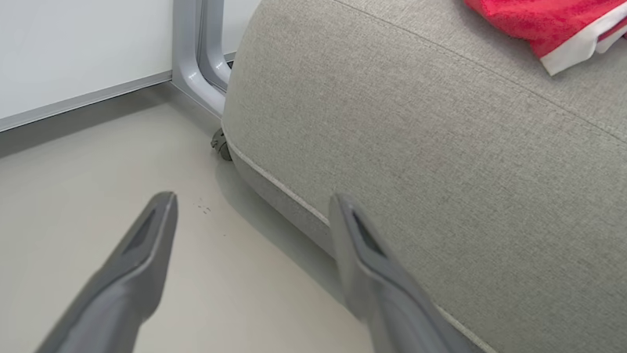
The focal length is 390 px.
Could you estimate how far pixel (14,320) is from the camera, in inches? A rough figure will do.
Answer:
Approx. 14 inches.
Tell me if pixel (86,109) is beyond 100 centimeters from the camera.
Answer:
No.
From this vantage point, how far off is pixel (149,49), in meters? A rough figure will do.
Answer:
Approx. 0.60 meters.
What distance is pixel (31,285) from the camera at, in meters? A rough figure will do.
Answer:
Approx. 0.39 meters.
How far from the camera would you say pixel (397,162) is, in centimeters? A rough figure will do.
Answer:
Approx. 37 centimeters.
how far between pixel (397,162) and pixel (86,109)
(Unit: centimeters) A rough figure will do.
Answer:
Approx. 57 centimeters.
